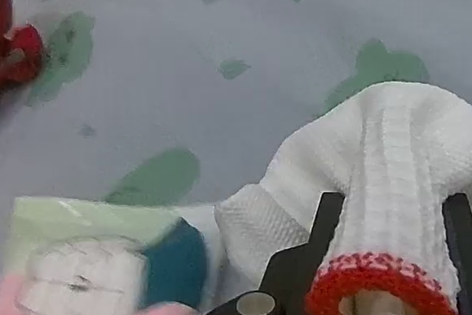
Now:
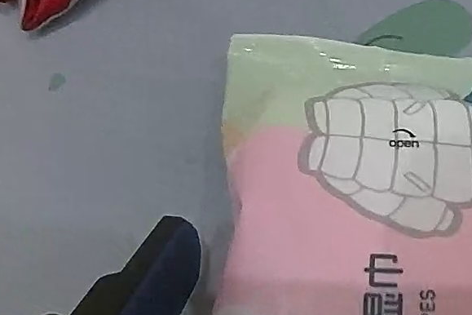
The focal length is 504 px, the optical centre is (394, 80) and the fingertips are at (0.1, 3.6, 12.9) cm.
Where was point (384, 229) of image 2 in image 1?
out of view
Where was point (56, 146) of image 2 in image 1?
out of view
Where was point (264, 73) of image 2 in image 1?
[26, 230]
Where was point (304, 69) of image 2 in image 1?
[48, 226]
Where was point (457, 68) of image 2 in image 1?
[158, 217]
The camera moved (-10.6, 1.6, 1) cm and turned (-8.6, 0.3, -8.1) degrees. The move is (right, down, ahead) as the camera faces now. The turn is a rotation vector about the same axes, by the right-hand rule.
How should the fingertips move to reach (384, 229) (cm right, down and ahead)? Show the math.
In image 1: out of view, so can't triangulate
Depth by eye ≈ 10.4 cm
Right of the camera = (x - centre x) * depth / focal length = (384 - 394) * 10.4 / 504 = -0.2 cm
Down from the camera = (y - centre y) * depth / focal length = (229 - 80) * 10.4 / 504 = 3.1 cm
Offset = (right, down, depth) - fingertips = (-0.2, 3.1, 10.4) - (0.1, 3.6, 12.9) = (-0.3, -0.5, -2.5) cm
Would the fingertips close on that exact spot? maybe
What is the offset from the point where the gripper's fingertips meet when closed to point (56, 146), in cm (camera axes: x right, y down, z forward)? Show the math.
In image 1: out of view, so can't triangulate
Depth by eye ≈ 13.8 cm
Right of the camera ≈ -11.2 cm
Down from the camera ≈ 2.2 cm
Offset = (right, down, depth) - fingertips = (-11.2, 2.2, 13.8) - (0.1, 3.6, 12.9) = (-11.3, -1.4, 0.9) cm
Would the fingertips close on that exact spot? no
